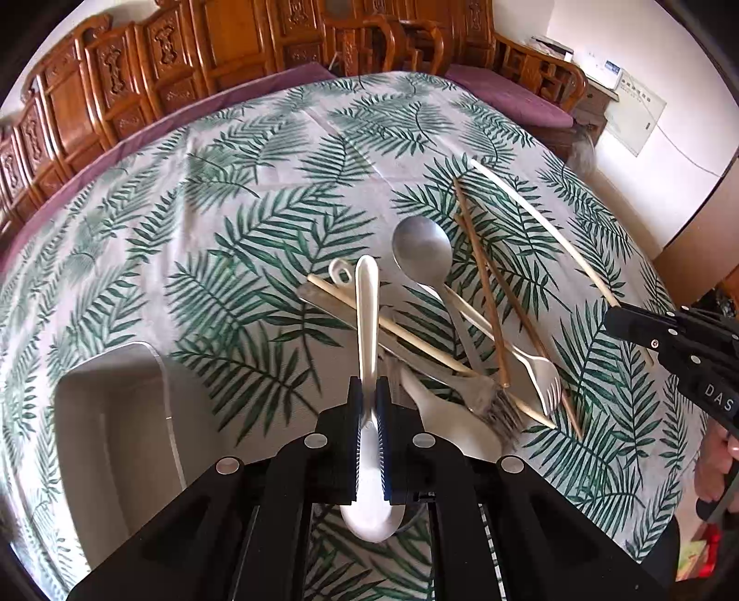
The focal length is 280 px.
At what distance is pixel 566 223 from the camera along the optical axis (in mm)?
244

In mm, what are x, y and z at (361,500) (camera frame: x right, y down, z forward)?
(-4, 83, 108)

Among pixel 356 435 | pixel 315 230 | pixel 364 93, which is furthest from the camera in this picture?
pixel 364 93

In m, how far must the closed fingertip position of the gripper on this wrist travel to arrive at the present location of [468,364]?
0.08

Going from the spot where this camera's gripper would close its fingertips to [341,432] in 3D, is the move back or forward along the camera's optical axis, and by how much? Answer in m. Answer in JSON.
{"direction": "back", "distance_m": 0.043}

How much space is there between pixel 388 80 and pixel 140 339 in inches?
21.70

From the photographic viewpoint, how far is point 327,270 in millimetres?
204

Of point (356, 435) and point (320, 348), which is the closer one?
point (356, 435)

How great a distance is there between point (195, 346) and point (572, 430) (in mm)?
277

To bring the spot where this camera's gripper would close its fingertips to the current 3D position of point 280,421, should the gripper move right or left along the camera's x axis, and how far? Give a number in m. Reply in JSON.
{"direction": "left", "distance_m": 0.053}

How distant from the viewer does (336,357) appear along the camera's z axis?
17.5cm

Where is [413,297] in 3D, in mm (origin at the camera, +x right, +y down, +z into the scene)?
(30, -12, 196)

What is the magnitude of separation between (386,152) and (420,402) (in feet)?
0.84

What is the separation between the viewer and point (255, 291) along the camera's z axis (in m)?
0.19

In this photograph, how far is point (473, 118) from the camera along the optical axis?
338 millimetres

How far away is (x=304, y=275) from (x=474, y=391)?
0.14 m

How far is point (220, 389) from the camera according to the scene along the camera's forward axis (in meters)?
0.16

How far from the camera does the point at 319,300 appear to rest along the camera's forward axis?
18.4 cm

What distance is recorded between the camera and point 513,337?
184mm

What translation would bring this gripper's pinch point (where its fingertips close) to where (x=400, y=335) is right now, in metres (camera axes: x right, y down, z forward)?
(0.019, -0.022, 0.042)

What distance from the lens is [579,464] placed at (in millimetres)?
142

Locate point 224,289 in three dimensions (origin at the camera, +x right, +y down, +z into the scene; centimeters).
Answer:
(-10.9, -1.9, 19.4)

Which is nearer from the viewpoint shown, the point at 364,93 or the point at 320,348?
the point at 320,348

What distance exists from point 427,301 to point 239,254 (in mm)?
151

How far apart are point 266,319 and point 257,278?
0.04 metres

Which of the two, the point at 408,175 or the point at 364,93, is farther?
the point at 364,93

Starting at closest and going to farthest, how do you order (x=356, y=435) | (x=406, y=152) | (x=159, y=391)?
(x=356, y=435) < (x=159, y=391) < (x=406, y=152)
